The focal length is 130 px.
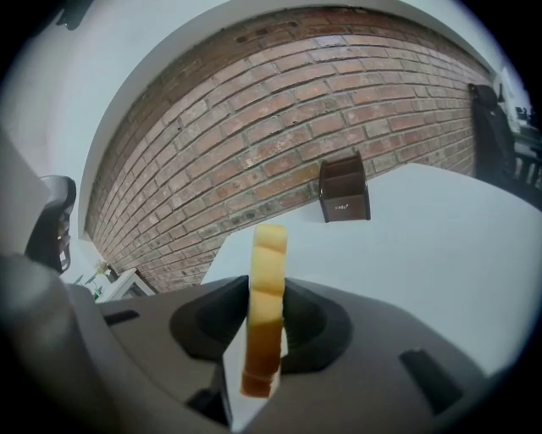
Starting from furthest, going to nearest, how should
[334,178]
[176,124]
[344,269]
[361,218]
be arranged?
[176,124] > [334,178] > [361,218] > [344,269]

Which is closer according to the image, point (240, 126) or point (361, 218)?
point (361, 218)

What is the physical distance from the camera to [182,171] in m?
0.406

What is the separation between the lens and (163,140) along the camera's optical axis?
0.356m

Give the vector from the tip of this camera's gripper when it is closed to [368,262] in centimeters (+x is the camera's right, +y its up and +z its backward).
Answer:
(16.9, -2.1, -6.0)

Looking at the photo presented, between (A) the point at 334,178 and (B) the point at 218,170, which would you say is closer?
(A) the point at 334,178

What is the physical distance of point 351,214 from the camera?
249 millimetres

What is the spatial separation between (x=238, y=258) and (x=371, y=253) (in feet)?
0.972

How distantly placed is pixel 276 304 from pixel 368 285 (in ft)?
0.479

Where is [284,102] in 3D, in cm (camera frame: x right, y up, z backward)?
(5.0, 33.4, -30.0)

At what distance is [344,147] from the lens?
0.338m

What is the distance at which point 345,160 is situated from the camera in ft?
0.907

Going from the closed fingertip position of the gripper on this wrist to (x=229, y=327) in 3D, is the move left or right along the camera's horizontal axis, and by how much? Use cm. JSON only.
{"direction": "left", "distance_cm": 2.1}

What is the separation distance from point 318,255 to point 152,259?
0.955 m

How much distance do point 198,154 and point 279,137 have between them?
0.270 metres

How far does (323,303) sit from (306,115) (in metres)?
0.435

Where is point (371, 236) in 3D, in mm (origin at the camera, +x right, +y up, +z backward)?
(196, -39, -201)

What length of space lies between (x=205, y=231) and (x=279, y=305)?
0.493 m

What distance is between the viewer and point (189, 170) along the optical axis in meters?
0.404

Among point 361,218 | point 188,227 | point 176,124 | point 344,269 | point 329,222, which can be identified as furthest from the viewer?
point 188,227

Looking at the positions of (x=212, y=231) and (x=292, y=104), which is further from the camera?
(x=212, y=231)

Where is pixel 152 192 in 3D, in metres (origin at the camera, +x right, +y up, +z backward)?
(-0.501, 0.103, -0.447)

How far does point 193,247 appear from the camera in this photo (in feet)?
1.805

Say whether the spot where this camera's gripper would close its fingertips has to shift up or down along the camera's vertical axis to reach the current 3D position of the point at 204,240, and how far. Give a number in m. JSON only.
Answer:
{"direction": "down", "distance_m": 0.053}

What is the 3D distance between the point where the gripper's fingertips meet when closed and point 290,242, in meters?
0.203

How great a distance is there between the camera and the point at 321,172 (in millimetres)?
294

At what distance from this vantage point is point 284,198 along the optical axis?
425 mm
